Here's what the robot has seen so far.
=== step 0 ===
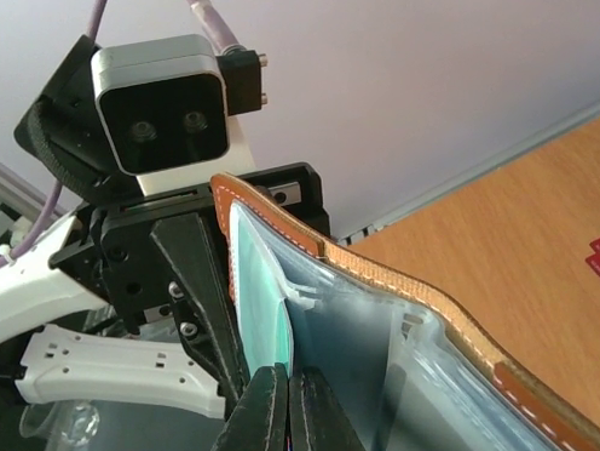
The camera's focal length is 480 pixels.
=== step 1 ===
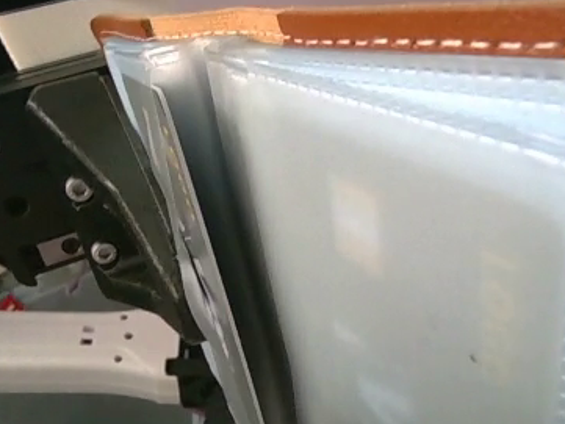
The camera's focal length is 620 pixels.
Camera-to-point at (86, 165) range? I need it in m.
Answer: approximately 0.155 m
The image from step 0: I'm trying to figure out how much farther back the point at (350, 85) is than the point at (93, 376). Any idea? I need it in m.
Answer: approximately 0.173 m
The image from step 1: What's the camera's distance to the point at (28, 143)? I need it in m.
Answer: approximately 0.174 m
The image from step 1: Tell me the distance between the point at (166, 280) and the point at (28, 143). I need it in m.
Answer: approximately 0.064 m
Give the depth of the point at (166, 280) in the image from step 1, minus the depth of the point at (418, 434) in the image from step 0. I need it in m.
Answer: 0.050 m
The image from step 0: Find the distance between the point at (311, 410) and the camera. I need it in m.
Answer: approximately 0.075 m
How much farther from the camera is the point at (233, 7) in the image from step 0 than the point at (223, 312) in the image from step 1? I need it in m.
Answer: 0.415 m
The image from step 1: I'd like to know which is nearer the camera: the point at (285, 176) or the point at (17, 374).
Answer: the point at (285, 176)
